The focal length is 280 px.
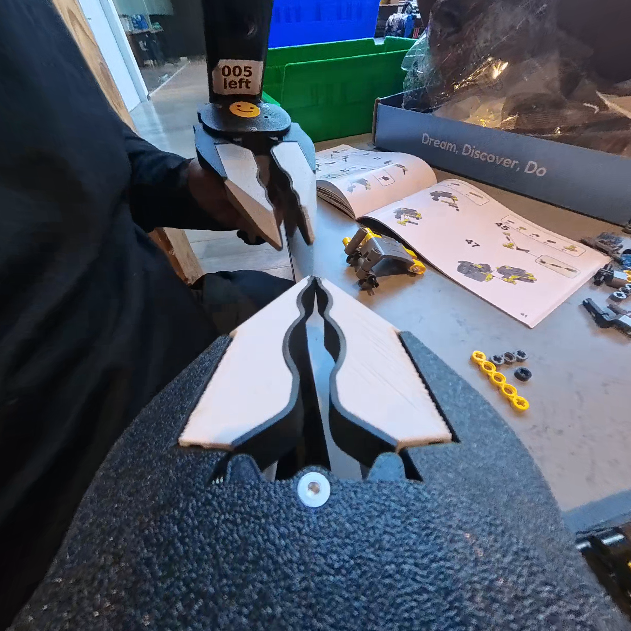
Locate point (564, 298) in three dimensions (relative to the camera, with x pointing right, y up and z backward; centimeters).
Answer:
(18.4, 1.3, -20.7)

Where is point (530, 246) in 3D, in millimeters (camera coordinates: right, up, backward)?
(191, 62, -250)

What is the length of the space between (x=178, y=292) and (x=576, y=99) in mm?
432

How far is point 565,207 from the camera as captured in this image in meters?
0.29

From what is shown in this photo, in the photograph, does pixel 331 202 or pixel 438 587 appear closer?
pixel 438 587

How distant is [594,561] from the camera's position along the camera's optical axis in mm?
97

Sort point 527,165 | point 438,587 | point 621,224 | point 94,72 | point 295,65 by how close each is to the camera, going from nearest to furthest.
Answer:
point 438,587 → point 621,224 → point 527,165 → point 295,65 → point 94,72

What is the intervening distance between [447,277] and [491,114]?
0.23 m

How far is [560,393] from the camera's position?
0.529ft

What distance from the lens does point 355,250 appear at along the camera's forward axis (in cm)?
23.2

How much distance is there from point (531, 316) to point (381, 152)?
0.942ft

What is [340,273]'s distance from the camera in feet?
0.79

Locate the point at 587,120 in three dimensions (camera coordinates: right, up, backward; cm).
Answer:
(27.4, 19.7, -28.0)

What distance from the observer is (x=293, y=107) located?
40.6 centimetres

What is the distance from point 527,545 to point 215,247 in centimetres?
156.8

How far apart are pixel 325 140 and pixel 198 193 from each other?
0.892 ft

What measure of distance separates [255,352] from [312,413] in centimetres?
9.0

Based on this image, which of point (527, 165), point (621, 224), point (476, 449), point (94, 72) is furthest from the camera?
point (94, 72)

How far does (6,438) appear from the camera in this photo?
0.398 feet

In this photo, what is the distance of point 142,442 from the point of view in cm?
6.4

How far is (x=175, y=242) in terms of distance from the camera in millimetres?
923

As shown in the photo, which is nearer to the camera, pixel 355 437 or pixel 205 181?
pixel 355 437

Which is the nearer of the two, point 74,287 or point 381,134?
point 74,287
